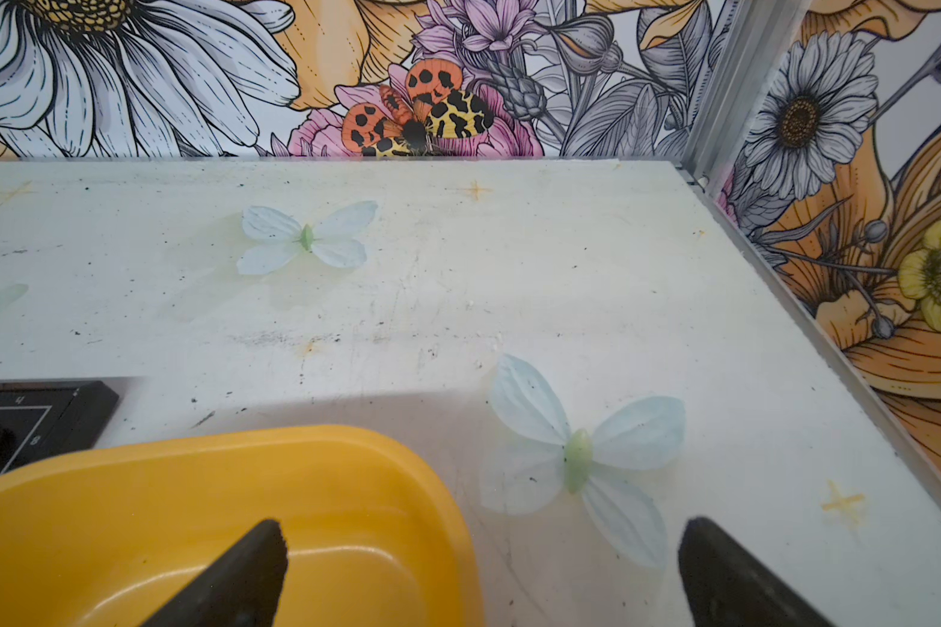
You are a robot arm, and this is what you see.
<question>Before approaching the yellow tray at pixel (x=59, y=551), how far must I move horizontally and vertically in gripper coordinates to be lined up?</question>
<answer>13.9 cm to the left / 3.9 cm down</answer>
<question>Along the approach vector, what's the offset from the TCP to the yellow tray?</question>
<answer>around 2.6 cm</answer>
